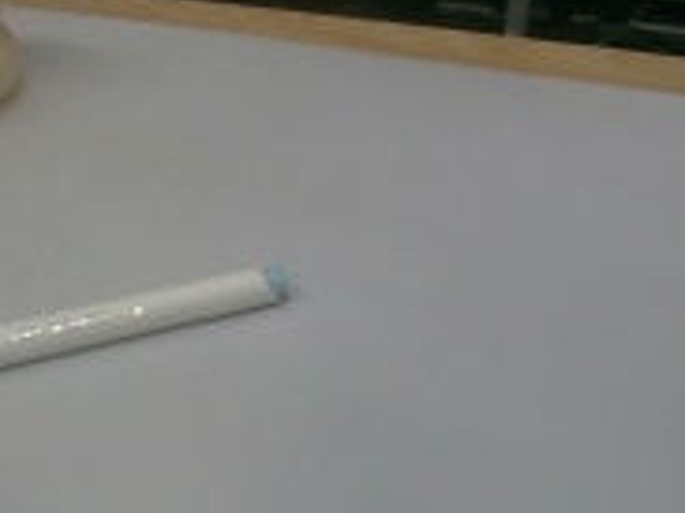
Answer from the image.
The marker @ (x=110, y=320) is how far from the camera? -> 24 cm
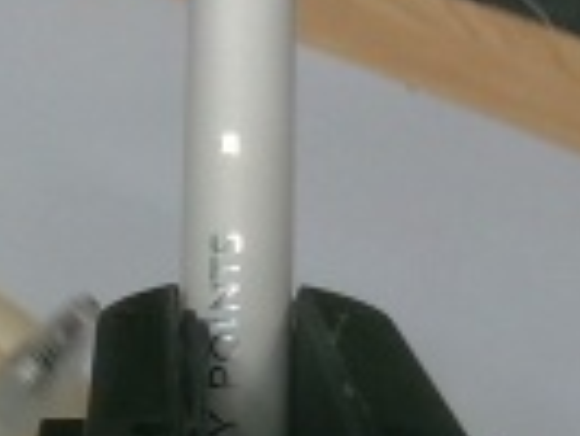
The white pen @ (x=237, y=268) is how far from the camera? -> 9 cm
